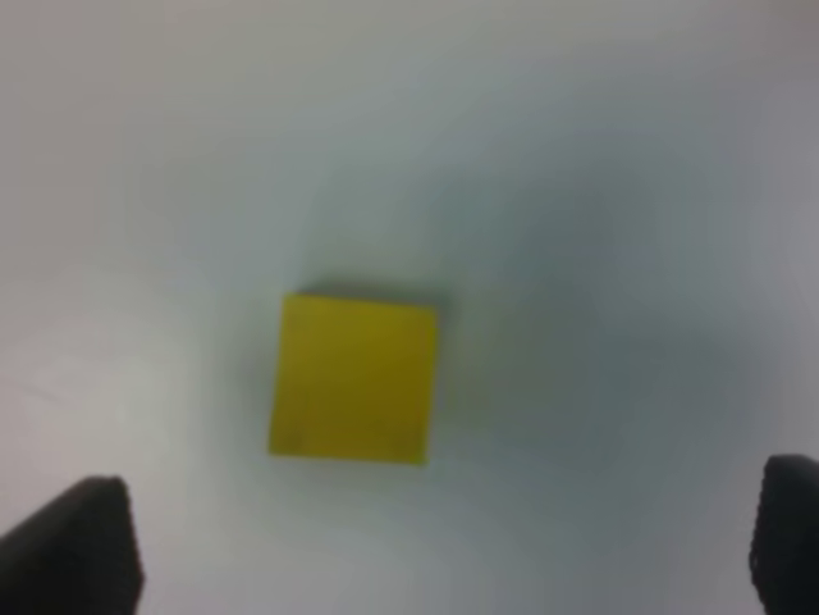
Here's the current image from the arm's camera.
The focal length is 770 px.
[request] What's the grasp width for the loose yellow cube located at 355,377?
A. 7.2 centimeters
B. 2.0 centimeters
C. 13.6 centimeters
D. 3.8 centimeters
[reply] D
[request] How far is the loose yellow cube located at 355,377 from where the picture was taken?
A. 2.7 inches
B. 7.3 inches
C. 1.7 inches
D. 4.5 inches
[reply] B
